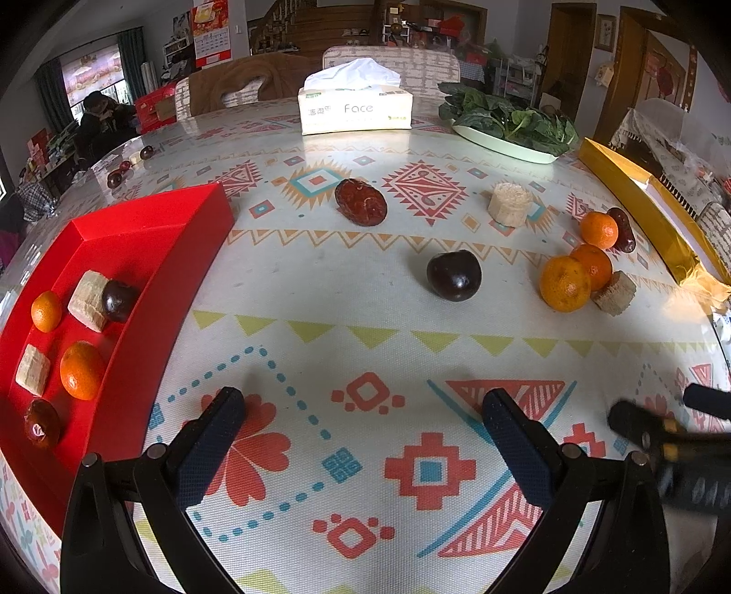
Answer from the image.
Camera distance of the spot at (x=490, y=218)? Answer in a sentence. In camera coordinates, the spot at (x=490, y=218) has a depth of 19.6 cm.
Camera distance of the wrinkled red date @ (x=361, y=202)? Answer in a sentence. In camera coordinates, the wrinkled red date @ (x=361, y=202) has a depth of 16.8 cm.
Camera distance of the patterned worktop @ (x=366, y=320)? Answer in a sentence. In camera coordinates, the patterned worktop @ (x=366, y=320) has a depth of 14.1 cm.
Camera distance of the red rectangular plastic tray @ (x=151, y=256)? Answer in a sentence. In camera coordinates, the red rectangular plastic tray @ (x=151, y=256) has a depth of 16.9 cm.
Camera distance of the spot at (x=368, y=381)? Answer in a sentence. In camera coordinates, the spot at (x=368, y=381) has a depth of 12.2 cm.
